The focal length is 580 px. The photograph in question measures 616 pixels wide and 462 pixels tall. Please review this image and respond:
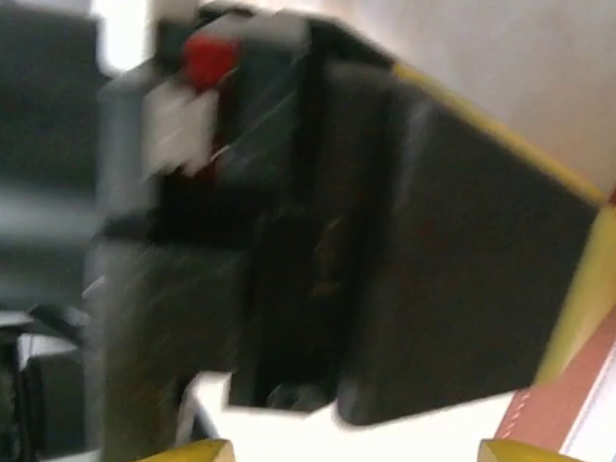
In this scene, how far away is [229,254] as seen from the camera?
7.2cm

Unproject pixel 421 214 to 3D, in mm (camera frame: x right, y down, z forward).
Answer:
(17, -2, 86)

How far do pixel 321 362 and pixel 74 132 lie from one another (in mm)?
55

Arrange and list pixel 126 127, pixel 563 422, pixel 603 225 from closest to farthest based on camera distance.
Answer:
pixel 126 127
pixel 603 225
pixel 563 422

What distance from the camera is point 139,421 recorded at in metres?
0.081

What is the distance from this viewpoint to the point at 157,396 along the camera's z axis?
0.261 feet

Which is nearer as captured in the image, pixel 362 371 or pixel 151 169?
pixel 151 169

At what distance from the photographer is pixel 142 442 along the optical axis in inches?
3.24

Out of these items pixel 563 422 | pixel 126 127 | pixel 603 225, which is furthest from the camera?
pixel 563 422

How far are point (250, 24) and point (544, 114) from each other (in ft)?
0.315

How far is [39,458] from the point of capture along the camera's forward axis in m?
0.322

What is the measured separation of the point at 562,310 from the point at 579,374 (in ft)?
0.183

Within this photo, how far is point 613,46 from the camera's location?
0.136 metres

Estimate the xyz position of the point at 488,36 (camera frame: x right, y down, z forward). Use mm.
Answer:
(53, -57, 167)

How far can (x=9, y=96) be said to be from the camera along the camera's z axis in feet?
0.304

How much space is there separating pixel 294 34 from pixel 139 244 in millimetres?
35

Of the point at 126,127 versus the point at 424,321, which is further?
the point at 424,321

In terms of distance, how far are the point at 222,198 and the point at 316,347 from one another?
36 mm

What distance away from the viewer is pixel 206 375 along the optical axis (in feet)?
0.258

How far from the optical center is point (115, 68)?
0.089 metres

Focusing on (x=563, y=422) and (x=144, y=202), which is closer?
(x=144, y=202)

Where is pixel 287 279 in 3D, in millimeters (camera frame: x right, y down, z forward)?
(-3, 8, 96)

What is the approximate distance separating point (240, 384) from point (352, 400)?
20mm
